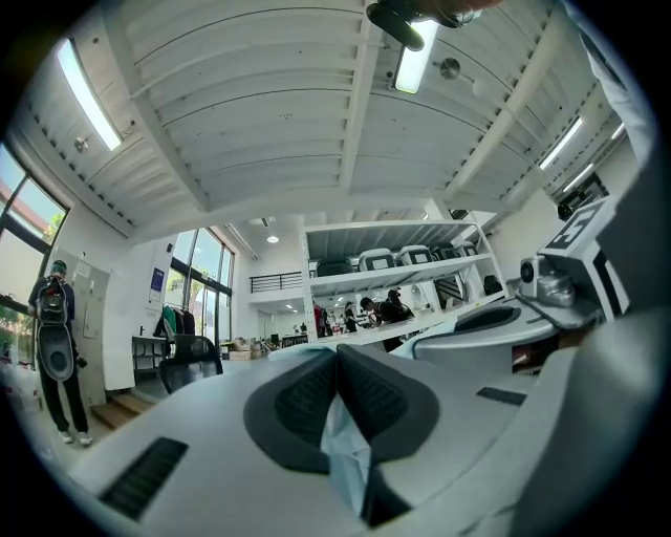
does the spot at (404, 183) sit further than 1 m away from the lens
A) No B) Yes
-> B) Yes
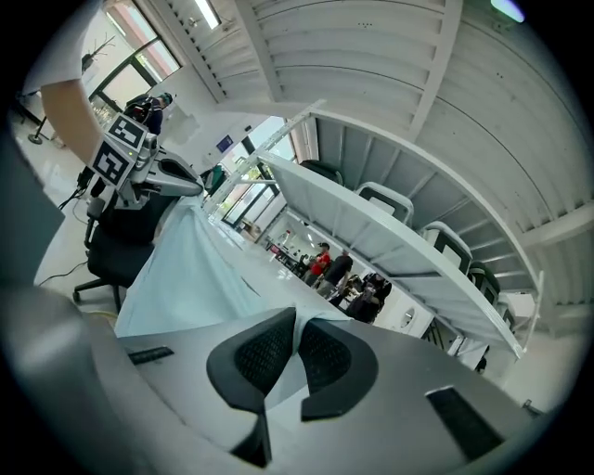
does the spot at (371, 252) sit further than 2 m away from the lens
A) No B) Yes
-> A) No
